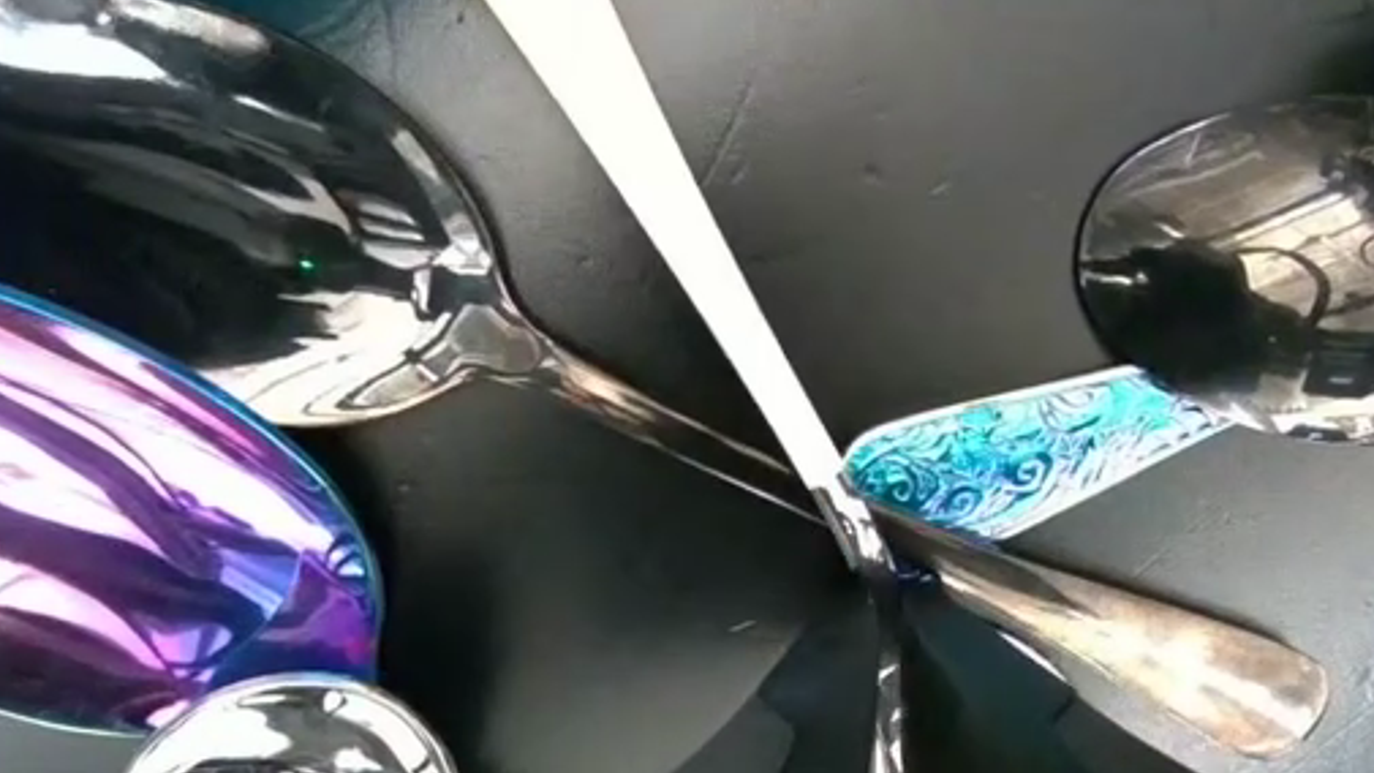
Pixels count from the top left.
Looking from the camera, where would a wedge on the teal patterned handle at (1035, 453) stop it from drifting sideways into the long pale handle at (654, 213), right or left?
Left.
The teal patterned handle at (1035, 453) never gets reached by a sideways scan starting at the image centre if the scan goes which way, right or left?
Left.
